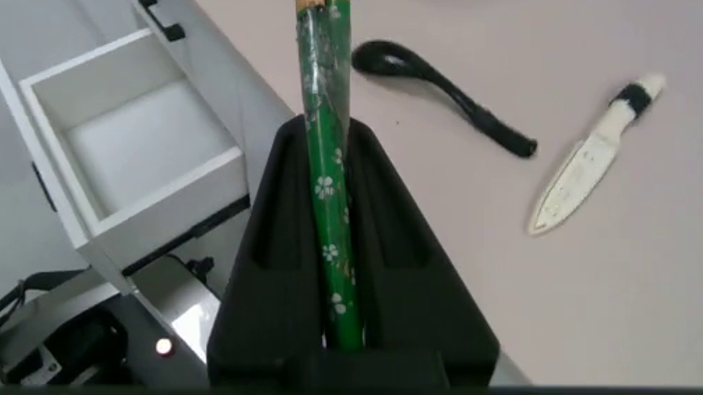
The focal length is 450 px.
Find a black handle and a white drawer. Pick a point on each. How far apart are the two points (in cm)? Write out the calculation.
Black handle: pixel (173, 32), depth ≈ 59.7 cm
White drawer: pixel (135, 152), depth ≈ 83.2 cm
Gap across the image ≈ 20.7 cm
Depth gap = 83.2 - 59.7 = 23.5 cm
Distance = sqrt(gap across the image^2 + depth gap^2) = sqrt(20.7^2 + 23.5^2) = 31.3 cm
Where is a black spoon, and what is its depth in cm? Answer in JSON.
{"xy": [381, 57], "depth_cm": 37.9}
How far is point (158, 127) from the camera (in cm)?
85.6
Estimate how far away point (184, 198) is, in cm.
66.9
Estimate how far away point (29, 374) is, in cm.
79.1
